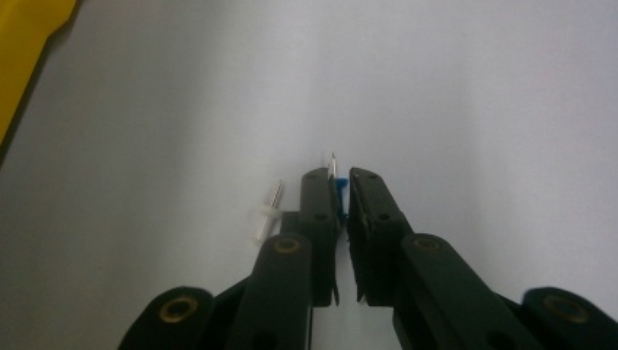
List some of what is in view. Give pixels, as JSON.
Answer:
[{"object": "small blue push pin", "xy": [338, 191]}, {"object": "clear push pin", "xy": [268, 215]}]

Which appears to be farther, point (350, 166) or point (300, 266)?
point (350, 166)

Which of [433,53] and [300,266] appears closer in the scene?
[300,266]

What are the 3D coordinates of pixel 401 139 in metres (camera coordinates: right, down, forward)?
(0.035, -0.013, 0.117)

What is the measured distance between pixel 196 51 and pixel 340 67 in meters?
0.056

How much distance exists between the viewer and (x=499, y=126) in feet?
0.395

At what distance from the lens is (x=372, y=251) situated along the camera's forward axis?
0.236ft

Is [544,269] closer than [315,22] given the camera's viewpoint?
Yes

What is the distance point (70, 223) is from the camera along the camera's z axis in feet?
0.338

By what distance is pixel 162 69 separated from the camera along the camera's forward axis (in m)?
0.119

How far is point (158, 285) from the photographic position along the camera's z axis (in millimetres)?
100

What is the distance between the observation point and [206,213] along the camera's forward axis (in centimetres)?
10.6

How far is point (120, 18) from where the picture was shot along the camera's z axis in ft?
0.406

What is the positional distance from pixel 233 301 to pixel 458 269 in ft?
0.146

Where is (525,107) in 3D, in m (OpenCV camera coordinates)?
(0.085, -0.026, 0.123)

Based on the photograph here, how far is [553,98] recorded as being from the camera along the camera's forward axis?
0.124 metres

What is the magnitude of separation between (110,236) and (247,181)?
0.157ft

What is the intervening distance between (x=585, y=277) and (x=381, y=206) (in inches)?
3.44
